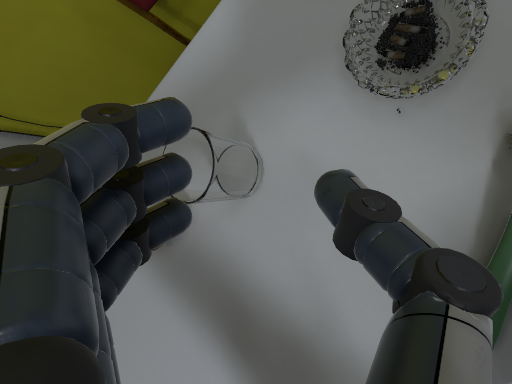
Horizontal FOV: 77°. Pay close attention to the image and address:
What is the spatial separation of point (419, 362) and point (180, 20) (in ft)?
4.299

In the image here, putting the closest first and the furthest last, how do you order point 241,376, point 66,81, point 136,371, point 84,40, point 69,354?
point 69,354, point 241,376, point 136,371, point 84,40, point 66,81

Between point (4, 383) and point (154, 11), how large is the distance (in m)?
1.266

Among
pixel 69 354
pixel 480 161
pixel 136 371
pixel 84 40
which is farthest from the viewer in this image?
pixel 84 40

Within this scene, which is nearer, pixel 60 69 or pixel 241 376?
pixel 241 376

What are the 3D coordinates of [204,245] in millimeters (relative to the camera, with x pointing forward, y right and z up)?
(443, -71, -74)

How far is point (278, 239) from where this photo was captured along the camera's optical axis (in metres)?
0.374

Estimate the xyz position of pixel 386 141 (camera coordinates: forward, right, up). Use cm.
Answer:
(30.5, 12.4, 4.8)

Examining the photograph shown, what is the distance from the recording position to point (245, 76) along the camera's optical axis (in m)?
0.404

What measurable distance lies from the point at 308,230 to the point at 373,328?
113 mm

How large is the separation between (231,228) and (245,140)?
0.114 m

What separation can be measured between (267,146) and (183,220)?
25.8cm

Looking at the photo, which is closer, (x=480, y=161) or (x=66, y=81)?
(x=480, y=161)

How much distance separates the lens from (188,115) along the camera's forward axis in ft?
0.377

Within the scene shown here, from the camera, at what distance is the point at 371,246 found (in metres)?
0.103

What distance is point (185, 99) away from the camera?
1.536ft

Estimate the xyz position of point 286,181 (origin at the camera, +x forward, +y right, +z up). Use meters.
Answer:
(0.368, 0.035, 0.012)

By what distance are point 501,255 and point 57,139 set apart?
0.274 metres

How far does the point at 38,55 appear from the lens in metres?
1.048

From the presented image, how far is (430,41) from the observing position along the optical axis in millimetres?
266

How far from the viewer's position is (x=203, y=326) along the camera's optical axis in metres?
0.442

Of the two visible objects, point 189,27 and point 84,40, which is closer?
point 84,40

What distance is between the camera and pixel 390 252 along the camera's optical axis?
9.8 cm
